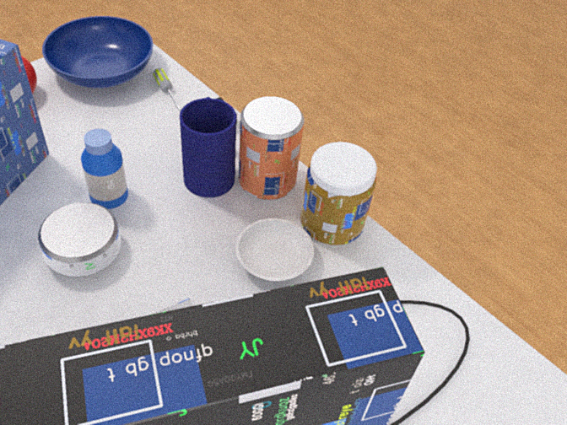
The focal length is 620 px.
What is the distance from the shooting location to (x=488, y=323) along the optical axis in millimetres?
678

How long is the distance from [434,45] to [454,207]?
75.4 cm

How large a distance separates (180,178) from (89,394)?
533 mm

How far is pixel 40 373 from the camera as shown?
273mm

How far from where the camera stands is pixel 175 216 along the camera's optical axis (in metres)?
0.744

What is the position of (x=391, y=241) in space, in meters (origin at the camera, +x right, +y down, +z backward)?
(0.131, 0.035, -0.744)

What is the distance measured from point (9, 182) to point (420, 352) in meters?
0.599

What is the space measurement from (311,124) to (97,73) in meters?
0.979

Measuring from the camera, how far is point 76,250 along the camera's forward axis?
25.86 inches

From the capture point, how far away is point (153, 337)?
0.948 feet

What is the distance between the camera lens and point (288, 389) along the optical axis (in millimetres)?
281

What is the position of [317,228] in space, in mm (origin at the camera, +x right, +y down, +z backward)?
(40, 19, -714)

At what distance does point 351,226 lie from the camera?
70.5 cm

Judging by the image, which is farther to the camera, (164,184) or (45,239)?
(164,184)

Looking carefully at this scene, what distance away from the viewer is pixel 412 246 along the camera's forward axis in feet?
5.053
